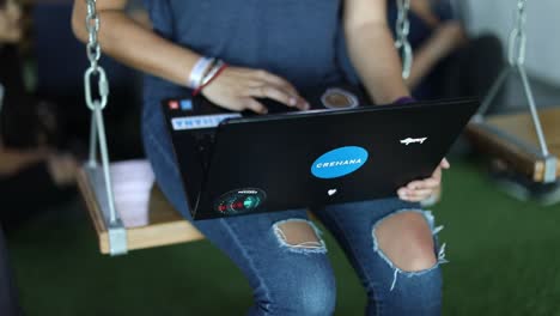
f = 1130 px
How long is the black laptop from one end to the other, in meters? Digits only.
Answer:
0.34
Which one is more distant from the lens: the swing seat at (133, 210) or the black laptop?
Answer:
swing seat
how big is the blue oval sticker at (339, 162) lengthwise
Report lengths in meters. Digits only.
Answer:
0.07
